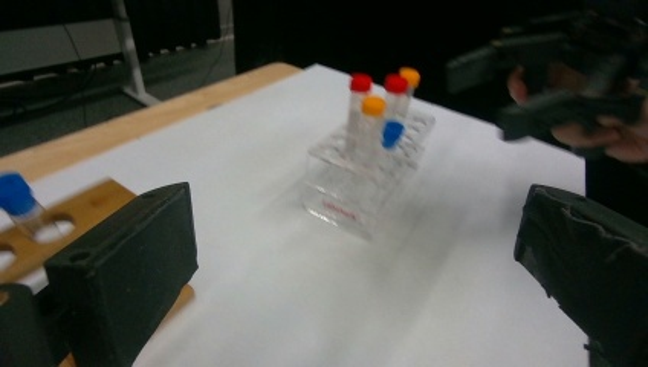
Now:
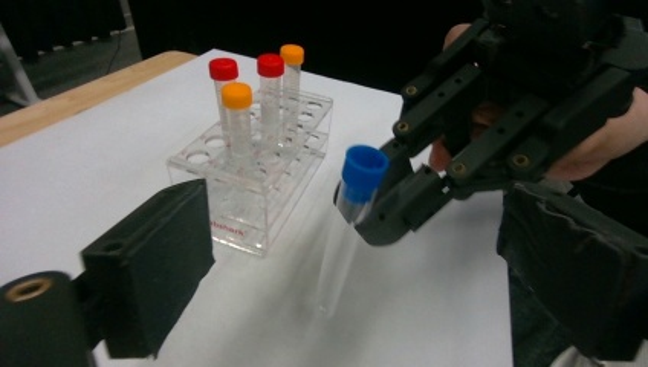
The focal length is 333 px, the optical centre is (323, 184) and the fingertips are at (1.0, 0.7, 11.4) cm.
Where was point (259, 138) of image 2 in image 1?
[377, 142]
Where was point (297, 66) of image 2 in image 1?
[411, 87]
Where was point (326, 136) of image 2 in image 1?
[422, 150]
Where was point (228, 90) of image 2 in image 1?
[366, 100]
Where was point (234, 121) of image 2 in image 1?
[361, 126]
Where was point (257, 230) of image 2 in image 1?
[368, 216]
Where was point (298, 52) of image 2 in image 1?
[413, 74]
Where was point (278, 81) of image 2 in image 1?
[398, 98]
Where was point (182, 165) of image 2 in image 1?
[319, 156]
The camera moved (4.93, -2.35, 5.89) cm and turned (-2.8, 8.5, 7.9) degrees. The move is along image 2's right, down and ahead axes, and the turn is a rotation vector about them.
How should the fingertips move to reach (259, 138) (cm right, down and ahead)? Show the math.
In image 1: (377, 142)
Lens distortion: small
Corrected for the turn = (377, 142) rotated by (2.8, -8.5, -7.9) degrees = (320, 122)
Disparity in x = 320 − 259 = 61 px
Pixels from centre = 320 − 323 = -3 px
Depth = (focal length × move right − pixels from centre × move ahead) / disparity = (333 × 4.93 − (-3) × 5.89) / 61 = (1641.69 − (-17.67)) / 61 = 1659.36 / 61 = 27.2 cm
Right of the camera = (x − centre x) × depth / focal length = (259 − 323) × 27.2 / 333 = -5.2 cm
Down from the camera = (y − centre y) × depth / focal length = (138 − 184) × 27.2 / 333 = -3.8 cm
Offset = (right, down, depth) − fingertips = (-5.2, -3.8, 27.2) − (1.0, 0.7, 11.4) = (-6.2, -4.5, 15.8) cm
Between the fingers? no
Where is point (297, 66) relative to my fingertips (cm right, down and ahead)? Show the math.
In image 1: (411, 87)
Lens distortion: small
Corrected for the turn = (411, 87) rotated by (2.8, -8.5, -7.9) degrees = (346, 64)
Disparity in x = 346 − 297 = 49 px
Pixels from centre = 346 − 323 = 23 px
Depth = (focal length × move right − pixels from centre × move ahead) / disparity = (333 × 4.93 − 23 × 5.89) / 49 = (1641.69 − 135.47) / 49 = 1506.22 / 49 = 30.7 cm
Right of the camera = (x − centre x) × depth / focal length = (297 − 323) × 30.7 / 333 = -2.4 cm
Down from the camera = (y − centre y) × depth / focal length = (66 − 184) × 30.7 / 333 = -10.9 cm
Offset = (right, down, depth) − fingertips = (-2.4, -10.9, 30.7) − (1.0, 0.7, 11.4) = (-3.4, -11.6, 19.3) cm
Between the fingers? no
